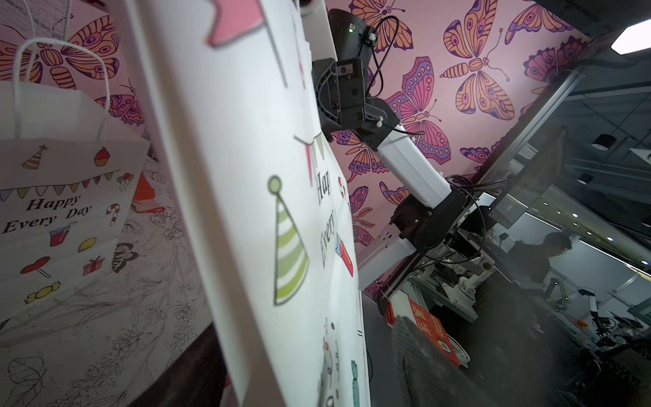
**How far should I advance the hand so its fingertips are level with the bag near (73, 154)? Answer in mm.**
208 mm

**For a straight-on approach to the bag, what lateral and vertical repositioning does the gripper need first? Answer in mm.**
Left by 294 mm / up by 8 mm

